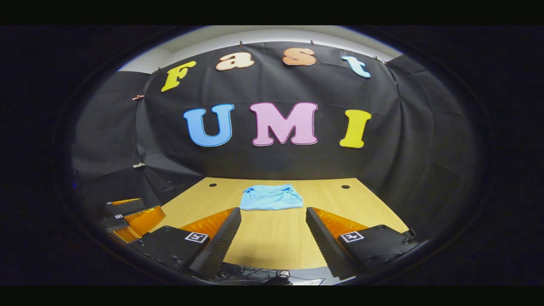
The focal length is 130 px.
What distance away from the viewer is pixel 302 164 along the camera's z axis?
2.609 feet

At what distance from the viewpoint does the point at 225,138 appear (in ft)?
2.352

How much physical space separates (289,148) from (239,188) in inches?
16.48

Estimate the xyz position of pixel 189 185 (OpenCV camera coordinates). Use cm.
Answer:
(-68.9, 20.7, 88.9)

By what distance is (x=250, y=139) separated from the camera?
28.27 inches

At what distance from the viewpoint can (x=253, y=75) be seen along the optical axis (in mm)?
505

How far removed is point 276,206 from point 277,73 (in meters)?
0.767

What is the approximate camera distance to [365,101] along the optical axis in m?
0.520

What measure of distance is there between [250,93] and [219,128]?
290 mm

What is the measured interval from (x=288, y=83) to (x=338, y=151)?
21.23 inches

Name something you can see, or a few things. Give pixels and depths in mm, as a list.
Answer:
- black cloth wall (272, 165): 813 mm

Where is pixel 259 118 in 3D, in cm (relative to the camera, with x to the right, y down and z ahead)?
(-6.8, -26.7, 64.4)

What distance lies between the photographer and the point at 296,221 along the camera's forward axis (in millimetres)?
474

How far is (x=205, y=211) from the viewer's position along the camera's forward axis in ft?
1.797

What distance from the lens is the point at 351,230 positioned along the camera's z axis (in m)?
0.076

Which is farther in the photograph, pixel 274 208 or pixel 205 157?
pixel 205 157

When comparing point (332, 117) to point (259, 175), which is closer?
point (332, 117)

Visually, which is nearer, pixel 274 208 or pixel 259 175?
pixel 274 208
